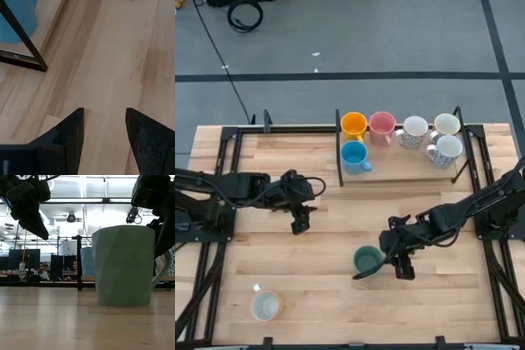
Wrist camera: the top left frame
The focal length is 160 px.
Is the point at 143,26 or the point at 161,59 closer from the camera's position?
the point at 161,59

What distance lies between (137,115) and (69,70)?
20.0 centimetres

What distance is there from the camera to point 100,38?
0.978 ft

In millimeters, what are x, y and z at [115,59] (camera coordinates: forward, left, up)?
(281, -49, 51)

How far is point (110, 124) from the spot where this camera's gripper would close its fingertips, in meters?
0.140

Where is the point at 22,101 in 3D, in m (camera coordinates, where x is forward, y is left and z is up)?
(0.262, 0.106, -0.023)

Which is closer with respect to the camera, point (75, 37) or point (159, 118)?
point (159, 118)

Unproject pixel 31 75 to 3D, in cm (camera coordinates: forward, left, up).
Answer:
(27.8, 9.8, 2.1)

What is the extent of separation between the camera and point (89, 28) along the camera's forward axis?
307 millimetres

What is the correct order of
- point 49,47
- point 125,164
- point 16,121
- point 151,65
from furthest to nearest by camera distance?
point 49,47 → point 151,65 → point 16,121 → point 125,164

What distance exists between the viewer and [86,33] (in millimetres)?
304

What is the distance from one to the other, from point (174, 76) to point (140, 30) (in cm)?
10.8

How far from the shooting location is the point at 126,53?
28.4cm

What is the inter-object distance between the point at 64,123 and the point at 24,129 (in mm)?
192

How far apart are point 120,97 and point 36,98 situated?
138 millimetres

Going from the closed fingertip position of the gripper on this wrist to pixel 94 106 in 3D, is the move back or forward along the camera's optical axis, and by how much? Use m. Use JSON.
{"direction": "forward", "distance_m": 0.145}

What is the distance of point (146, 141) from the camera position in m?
0.075

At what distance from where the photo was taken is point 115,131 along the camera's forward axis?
0.781ft

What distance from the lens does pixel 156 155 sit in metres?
0.066

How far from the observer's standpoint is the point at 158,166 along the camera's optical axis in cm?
6.5

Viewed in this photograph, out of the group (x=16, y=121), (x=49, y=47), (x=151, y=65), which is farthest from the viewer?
(x=49, y=47)

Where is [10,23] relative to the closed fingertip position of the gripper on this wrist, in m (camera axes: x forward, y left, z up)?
(0.056, 0.093, 0.087)

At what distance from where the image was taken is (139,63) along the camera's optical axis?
0.275m

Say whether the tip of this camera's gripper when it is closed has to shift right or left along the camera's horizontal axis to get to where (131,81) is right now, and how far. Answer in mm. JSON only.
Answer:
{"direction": "right", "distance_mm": 60}

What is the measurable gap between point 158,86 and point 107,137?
120 millimetres

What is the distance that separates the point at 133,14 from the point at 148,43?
0.073 m

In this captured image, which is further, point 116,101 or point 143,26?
point 143,26
